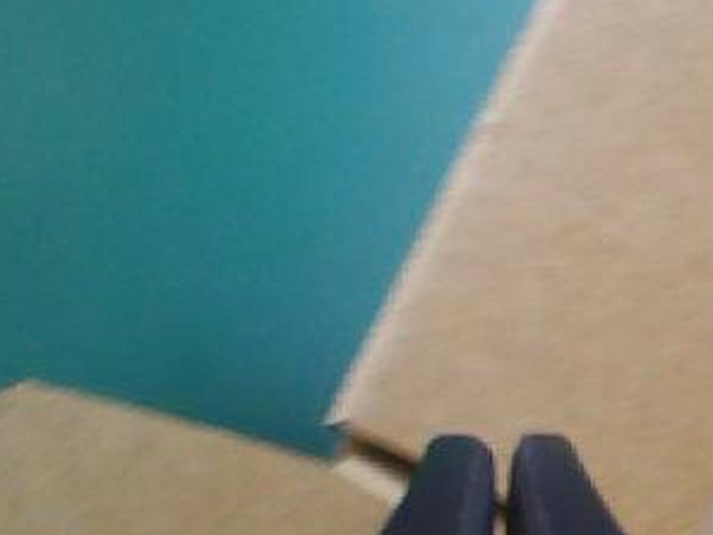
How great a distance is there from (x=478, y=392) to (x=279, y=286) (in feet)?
0.46

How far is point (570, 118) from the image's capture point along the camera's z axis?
0.26 metres

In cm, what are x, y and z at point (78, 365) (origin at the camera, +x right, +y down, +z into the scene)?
(-9.0, 3.2, 40.3)

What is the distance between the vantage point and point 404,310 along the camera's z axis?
0.25m

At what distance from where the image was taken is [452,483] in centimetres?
10.6

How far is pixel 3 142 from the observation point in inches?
16.92

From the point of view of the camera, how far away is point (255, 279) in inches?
15.39

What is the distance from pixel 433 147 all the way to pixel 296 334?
7.4 cm

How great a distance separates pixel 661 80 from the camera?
0.877 ft

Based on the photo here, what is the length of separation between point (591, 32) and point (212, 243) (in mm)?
177

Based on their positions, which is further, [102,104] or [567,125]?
[102,104]

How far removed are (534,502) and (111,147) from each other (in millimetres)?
336

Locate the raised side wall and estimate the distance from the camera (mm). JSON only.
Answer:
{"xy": [656, 147], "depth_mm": 270}

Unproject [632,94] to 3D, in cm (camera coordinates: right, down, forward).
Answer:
(6.3, -3.9, 26.5)

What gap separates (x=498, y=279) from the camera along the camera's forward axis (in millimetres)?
258

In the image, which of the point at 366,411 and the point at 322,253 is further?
the point at 322,253

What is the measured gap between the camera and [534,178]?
25.9cm
